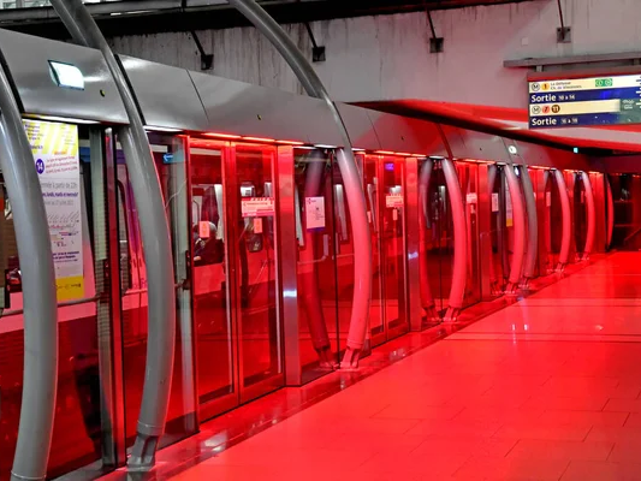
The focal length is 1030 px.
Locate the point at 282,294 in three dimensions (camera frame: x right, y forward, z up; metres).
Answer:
(-0.32, 8.61, -0.45)

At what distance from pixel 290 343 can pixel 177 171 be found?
2337 millimetres

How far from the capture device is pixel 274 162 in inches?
334

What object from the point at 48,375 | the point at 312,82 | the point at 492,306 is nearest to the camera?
the point at 48,375

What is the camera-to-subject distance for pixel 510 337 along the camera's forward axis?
11146 mm

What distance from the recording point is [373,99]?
37.1ft

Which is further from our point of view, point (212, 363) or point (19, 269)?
point (212, 363)

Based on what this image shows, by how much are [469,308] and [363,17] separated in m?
4.79

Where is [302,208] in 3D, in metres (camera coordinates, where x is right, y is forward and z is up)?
(-0.16, 8.99, 0.28)

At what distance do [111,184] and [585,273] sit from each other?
49.0 feet

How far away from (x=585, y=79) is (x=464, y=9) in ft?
4.85

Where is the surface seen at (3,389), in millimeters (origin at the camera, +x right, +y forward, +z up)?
(-1671, 5420, -782)

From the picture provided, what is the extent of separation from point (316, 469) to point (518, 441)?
136cm

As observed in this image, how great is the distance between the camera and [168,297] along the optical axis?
19.7ft

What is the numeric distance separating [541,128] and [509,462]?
6.33 meters

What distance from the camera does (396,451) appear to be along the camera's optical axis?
6.31 m

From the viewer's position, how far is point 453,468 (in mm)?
5878

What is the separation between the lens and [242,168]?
7.98m

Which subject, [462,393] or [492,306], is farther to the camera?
[492,306]

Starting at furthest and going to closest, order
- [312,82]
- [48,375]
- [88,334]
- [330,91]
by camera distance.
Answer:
[330,91] → [312,82] → [88,334] → [48,375]

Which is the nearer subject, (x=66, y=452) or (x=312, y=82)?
(x=66, y=452)

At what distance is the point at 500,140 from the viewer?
15827 mm

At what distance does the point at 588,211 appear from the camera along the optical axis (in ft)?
76.7
